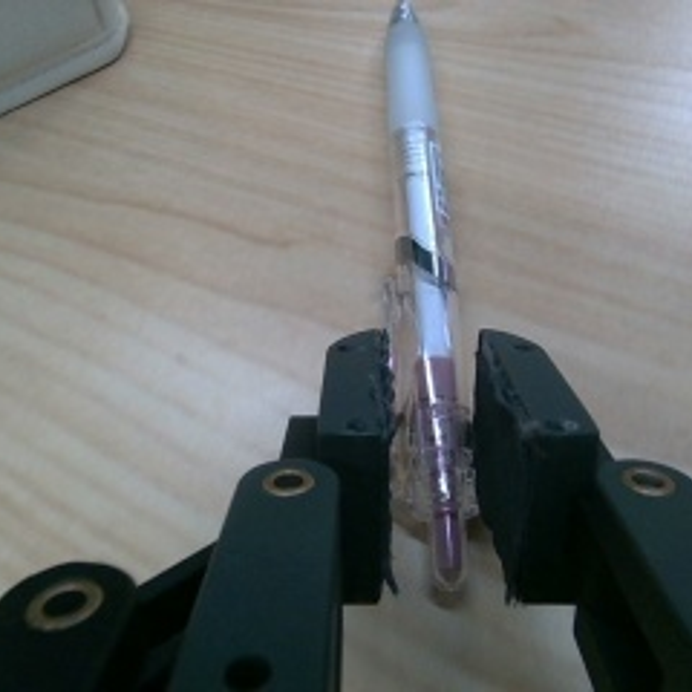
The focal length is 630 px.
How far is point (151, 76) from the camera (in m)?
0.173
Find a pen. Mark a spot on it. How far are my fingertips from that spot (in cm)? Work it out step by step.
Where the fingertips would meet: at (428, 382), depth ≈ 11.2 cm
Pen: at (433, 482), depth ≈ 8.7 cm
Ahead = object depth − fingertip depth = 8.7 − 11.2 = -2.5 cm
Right of the fingertips ≈ -0.1 cm
Down from the fingertips ≈ 1.2 cm
Distance = √(ahead² + right² + down²) = √((-2.5)² + (-0.1)² + 1.2²) = 2.8 cm
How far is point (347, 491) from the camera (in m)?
0.073
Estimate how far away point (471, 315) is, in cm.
12.5
